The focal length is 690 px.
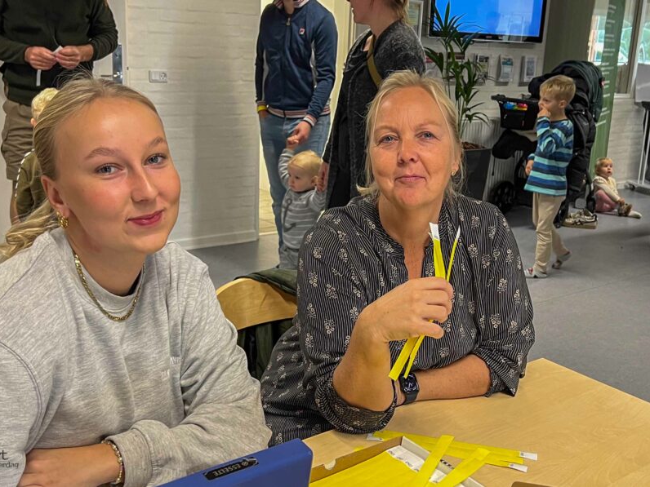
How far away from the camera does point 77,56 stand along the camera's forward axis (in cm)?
342

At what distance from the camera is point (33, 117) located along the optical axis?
314 cm

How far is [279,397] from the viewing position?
4.78 ft

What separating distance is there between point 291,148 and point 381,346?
267 cm

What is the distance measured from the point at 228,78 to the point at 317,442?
12.2 feet

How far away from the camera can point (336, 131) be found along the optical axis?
9.21ft

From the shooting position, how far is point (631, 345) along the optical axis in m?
3.45

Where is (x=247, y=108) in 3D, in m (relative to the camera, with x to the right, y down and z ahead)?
(-0.53, -0.91, 4.71)

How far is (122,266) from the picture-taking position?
107cm

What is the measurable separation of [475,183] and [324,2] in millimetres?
1915

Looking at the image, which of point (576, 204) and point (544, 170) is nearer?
point (544, 170)

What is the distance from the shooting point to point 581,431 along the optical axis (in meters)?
1.24

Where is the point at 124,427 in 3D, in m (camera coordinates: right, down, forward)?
(-0.32, 0.29, 1.10)

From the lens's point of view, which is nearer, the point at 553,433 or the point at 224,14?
the point at 553,433

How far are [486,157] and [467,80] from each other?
0.78 meters

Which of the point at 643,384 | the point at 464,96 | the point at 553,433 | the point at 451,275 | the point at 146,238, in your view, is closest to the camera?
the point at 146,238

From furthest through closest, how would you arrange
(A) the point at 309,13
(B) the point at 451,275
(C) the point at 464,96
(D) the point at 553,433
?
1. (C) the point at 464,96
2. (A) the point at 309,13
3. (B) the point at 451,275
4. (D) the point at 553,433

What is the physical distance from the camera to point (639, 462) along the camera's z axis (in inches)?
45.4

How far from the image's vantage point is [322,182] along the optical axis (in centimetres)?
302

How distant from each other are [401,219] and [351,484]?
0.67 meters

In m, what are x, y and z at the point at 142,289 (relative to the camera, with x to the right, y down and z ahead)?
(-0.29, 0.07, 1.12)

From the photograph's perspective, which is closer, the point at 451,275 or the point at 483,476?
the point at 483,476

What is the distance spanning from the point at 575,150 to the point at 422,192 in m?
3.59
